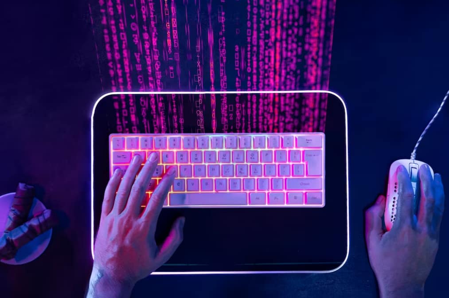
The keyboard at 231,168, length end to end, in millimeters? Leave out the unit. 288
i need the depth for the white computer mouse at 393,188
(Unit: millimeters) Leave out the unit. 561
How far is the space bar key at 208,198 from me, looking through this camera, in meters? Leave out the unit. 0.56
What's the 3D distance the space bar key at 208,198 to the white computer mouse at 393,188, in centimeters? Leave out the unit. 25
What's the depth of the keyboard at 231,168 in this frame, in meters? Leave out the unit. 0.56
